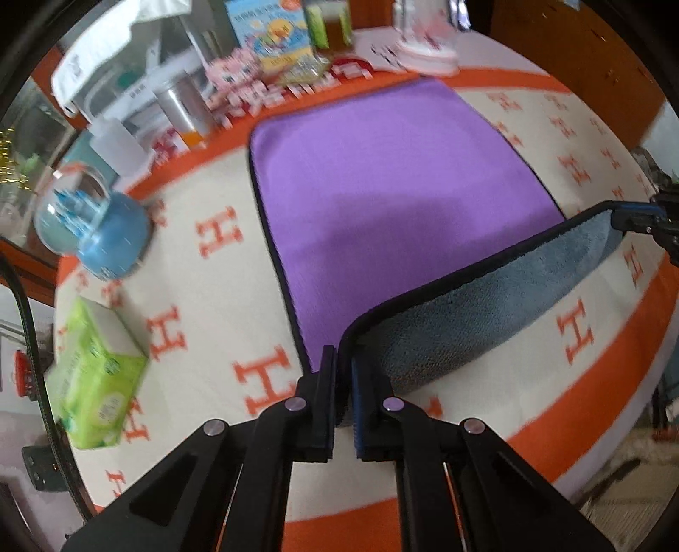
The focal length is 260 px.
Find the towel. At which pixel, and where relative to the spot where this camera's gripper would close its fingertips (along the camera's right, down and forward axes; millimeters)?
(394, 187), offset (51, -125, 87)

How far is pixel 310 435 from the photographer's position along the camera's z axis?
0.216 ft

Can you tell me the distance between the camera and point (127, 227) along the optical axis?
8.20 inches

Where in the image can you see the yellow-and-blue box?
[271,31]

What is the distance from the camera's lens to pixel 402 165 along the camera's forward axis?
0.738ft

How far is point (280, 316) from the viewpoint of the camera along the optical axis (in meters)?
0.199

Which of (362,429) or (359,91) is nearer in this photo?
(362,429)

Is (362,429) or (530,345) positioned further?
(530,345)

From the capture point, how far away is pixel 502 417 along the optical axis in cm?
15.3

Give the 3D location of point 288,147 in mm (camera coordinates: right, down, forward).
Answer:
(-53, -150, 248)

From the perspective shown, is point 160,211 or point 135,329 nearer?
point 135,329

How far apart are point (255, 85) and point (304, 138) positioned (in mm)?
188

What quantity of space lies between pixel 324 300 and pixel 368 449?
0.137 meters

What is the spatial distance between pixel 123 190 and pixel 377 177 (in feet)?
1.302

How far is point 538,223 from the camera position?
19.2 centimetres

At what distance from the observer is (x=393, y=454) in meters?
0.062

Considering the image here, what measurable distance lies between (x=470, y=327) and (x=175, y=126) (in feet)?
1.268

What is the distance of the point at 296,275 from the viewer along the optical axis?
0.666ft

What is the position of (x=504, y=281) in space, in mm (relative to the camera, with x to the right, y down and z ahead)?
(114, -4, 152)

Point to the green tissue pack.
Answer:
[99, 377]
